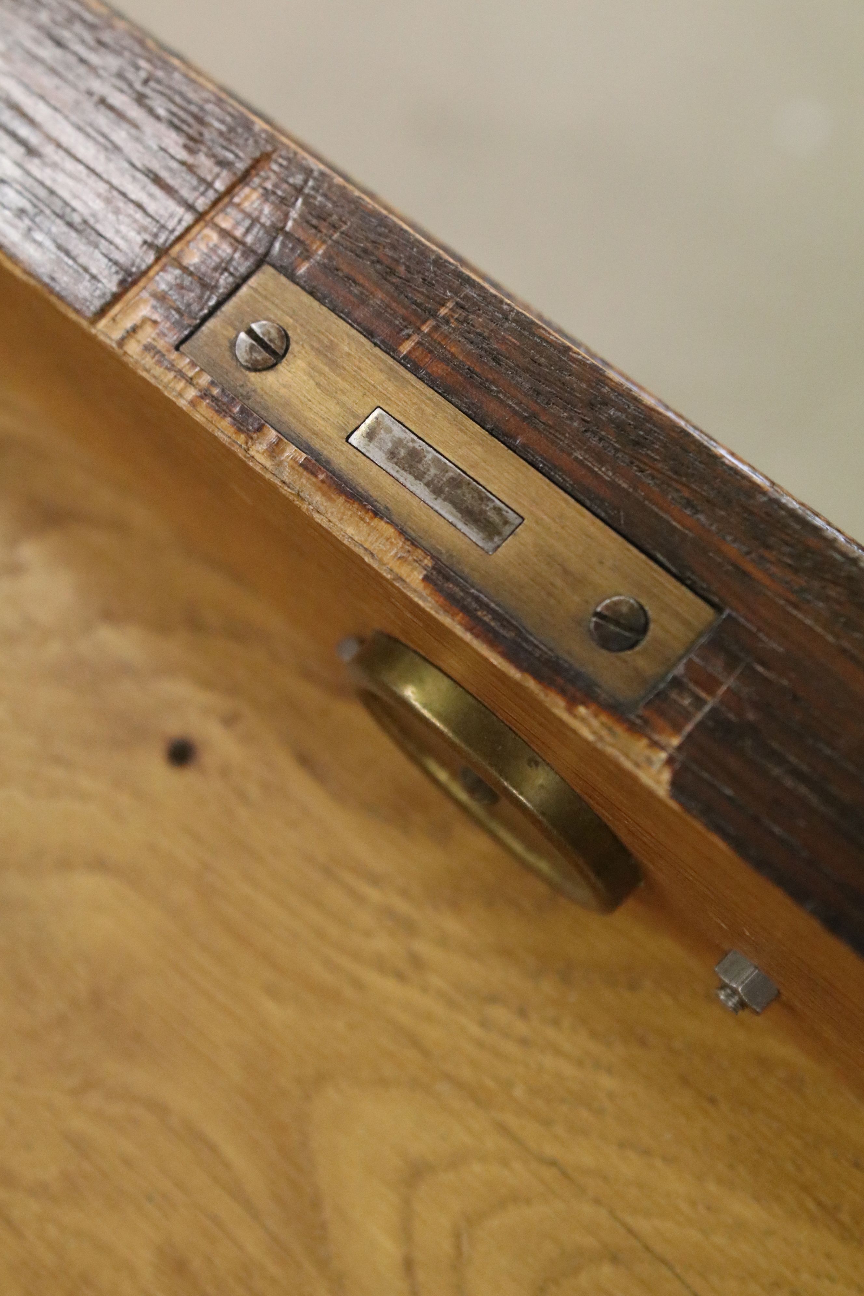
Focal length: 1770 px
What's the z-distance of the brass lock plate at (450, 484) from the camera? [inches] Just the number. 7.6
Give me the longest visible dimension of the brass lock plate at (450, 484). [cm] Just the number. 6.3
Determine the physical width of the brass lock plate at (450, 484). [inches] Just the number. 0.5
